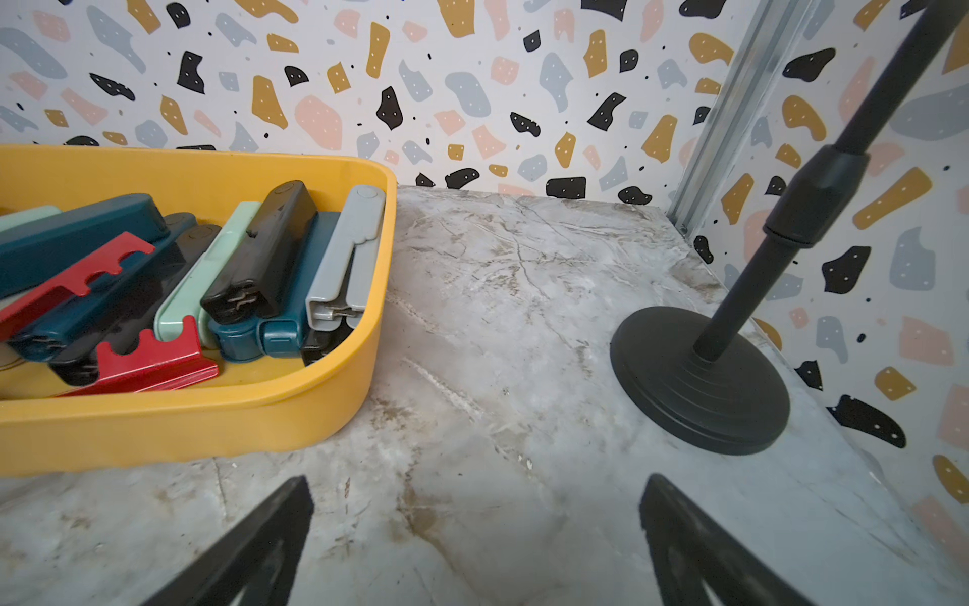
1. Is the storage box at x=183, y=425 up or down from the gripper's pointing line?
down
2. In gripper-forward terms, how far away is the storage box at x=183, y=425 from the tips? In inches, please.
roughly 1.8 inches
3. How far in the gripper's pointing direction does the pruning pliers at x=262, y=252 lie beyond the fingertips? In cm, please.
roughly 14.6 centimetres
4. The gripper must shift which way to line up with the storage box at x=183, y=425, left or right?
left
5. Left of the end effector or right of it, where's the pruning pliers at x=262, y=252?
left
